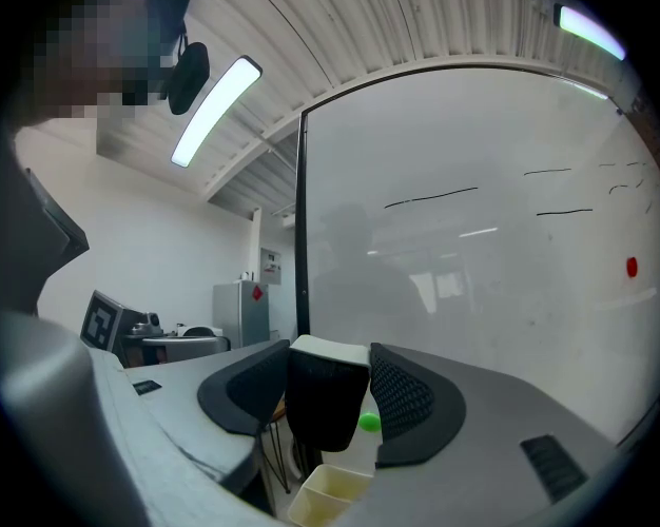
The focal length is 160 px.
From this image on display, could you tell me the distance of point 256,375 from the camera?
0.067 meters

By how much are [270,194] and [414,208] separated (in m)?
2.988

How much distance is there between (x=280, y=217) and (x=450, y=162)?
3.632m

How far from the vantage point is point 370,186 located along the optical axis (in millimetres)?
213

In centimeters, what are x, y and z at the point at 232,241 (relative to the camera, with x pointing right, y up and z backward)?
(-172.7, 38.0, -256.6)

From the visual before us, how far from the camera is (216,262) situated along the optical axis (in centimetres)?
225.2

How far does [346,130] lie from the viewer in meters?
0.258

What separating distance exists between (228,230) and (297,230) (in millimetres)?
2909

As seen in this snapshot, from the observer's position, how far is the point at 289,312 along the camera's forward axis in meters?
3.180

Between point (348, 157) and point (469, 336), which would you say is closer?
point (469, 336)

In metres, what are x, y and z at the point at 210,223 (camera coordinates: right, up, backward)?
(-1.967, 0.645, -2.232)

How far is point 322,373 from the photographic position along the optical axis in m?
0.089

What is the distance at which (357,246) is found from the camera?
0.673 ft

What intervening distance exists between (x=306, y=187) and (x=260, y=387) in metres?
0.286

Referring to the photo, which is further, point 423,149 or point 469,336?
point 423,149

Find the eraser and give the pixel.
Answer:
(325,404)

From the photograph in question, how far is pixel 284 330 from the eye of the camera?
2.959 metres

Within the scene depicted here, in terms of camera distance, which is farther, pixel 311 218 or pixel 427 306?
pixel 311 218
